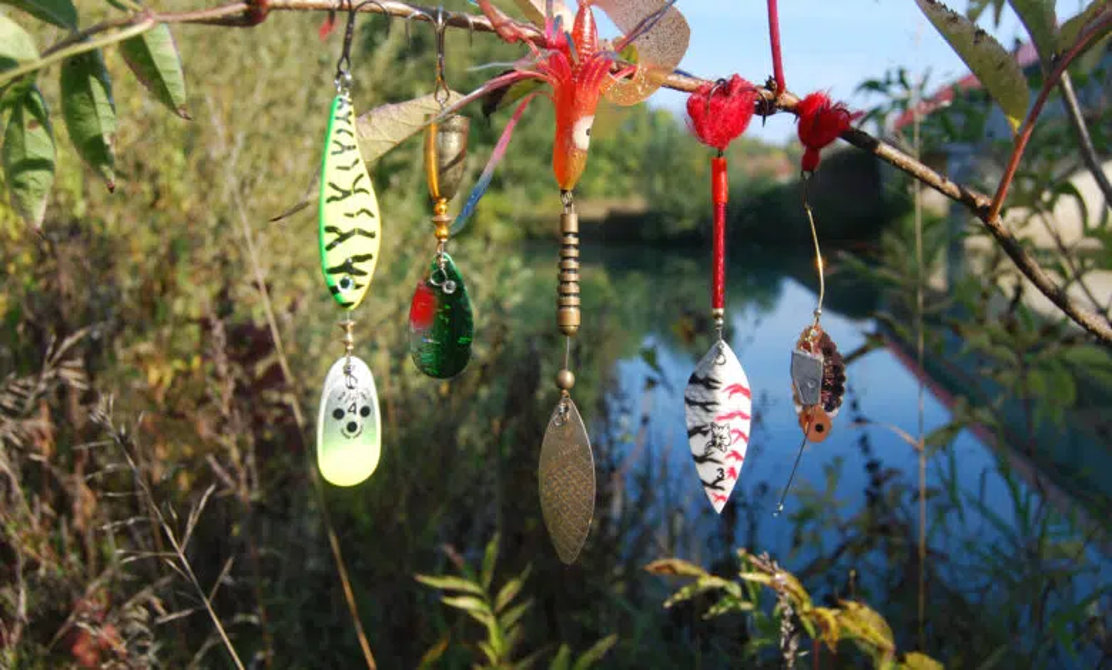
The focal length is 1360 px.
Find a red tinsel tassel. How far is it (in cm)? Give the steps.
Pixel: (820, 126)
Edges: (803, 170), (829, 97)
Size in the image = √((829 - 803)² + (170 - 97)²) = 77 px
Physical size ≈ 2.1 cm
Distance = focal length · physical size / size in the image = 1360 · 2.1 / 77 = 37.1 cm
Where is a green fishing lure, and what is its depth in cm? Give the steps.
Pixel: (348, 210)
Edges: (340, 93), (351, 307)
Size in the image = √((351 - 340)² + (307 - 93)²) = 214 px
Physical size ≈ 5.8 cm
Distance = focal length · physical size / size in the image = 1360 · 5.8 / 214 = 36.9 cm
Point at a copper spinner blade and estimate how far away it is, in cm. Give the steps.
Pixel: (566, 481)
Edges: (565, 398), (569, 563)
Size in the image = √((569 - 565)² + (563 - 398)²) = 165 px
Physical size ≈ 4.8 cm
Distance = focal length · physical size / size in the image = 1360 · 4.8 / 165 = 39.6 cm
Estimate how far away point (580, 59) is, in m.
0.368
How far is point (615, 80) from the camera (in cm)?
37.0
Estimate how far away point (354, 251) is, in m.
0.372
